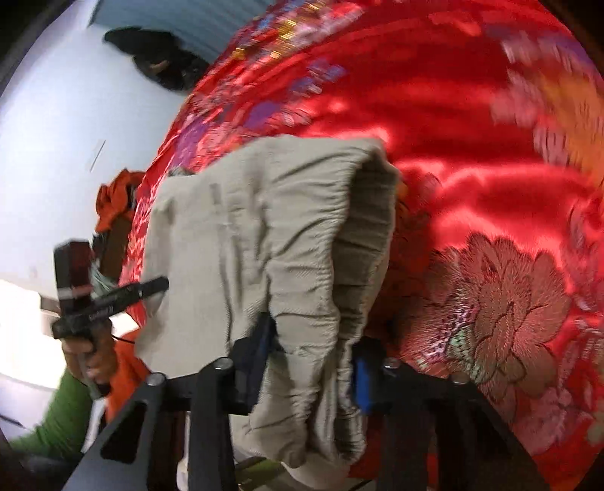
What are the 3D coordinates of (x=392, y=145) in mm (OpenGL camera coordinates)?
(53, 70, -124)

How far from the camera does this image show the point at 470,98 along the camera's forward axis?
0.305ft

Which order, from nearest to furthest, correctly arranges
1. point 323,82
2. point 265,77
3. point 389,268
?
point 389,268
point 323,82
point 265,77

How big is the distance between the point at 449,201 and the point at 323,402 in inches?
4.42

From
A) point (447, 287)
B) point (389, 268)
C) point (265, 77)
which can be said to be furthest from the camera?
point (265, 77)

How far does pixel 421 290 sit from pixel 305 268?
56 mm

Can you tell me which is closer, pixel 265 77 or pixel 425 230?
pixel 425 230

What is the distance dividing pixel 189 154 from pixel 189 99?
0.244m

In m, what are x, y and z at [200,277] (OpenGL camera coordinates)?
(-0.084, -0.014, -0.171)

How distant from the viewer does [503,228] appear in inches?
3.04

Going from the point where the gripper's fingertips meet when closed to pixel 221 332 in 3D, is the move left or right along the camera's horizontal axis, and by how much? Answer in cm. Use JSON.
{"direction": "left", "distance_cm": 6.0}

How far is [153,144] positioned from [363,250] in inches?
98.24

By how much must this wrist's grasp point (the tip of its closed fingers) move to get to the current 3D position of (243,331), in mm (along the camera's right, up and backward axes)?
(-38, -6, 0)

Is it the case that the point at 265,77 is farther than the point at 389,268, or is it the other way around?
the point at 265,77

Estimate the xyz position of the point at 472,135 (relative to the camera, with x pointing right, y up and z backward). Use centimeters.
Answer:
(9.4, 7.0, -9.2)

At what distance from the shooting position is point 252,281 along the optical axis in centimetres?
13.1

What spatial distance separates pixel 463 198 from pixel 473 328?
6.1cm

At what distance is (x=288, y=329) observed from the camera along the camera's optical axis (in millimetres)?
102

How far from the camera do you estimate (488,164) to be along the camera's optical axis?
0.278 ft

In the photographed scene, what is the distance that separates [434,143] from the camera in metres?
0.106

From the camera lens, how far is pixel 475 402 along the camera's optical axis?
0.050 metres

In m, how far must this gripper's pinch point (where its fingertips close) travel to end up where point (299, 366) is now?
0.035

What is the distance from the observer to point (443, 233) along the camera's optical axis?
0.098 m

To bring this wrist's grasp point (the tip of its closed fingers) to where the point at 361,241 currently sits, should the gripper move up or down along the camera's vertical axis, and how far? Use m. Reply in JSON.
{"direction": "up", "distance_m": 0.044}

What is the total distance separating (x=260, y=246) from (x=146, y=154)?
93.57 inches

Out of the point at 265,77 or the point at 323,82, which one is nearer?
the point at 323,82

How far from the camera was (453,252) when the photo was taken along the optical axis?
3.65 inches
